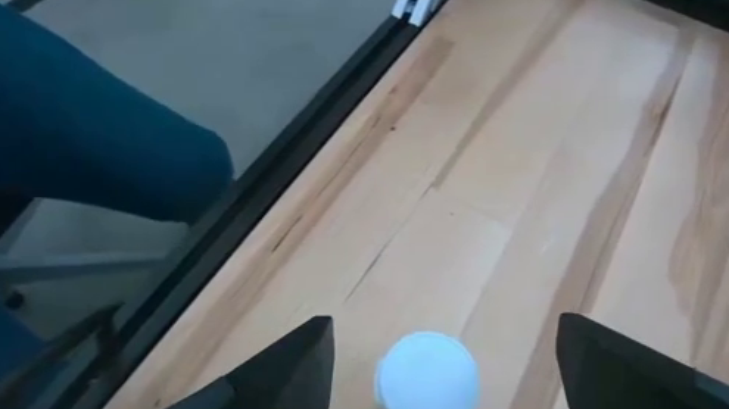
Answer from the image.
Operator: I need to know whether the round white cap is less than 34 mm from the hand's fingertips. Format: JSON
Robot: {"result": true}
